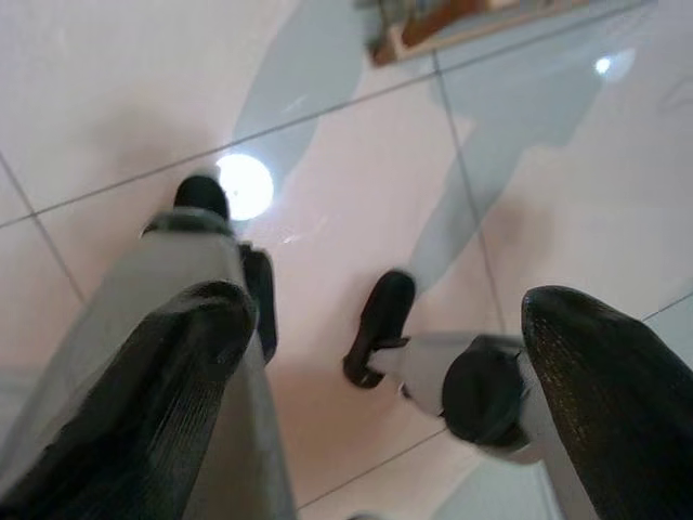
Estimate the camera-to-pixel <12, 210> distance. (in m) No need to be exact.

0.52 metres

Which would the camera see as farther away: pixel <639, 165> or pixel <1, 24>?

pixel <639, 165>

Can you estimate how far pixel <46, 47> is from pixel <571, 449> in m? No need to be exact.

0.64 metres

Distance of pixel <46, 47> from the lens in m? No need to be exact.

0.50 metres

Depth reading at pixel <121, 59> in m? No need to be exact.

0.53 metres

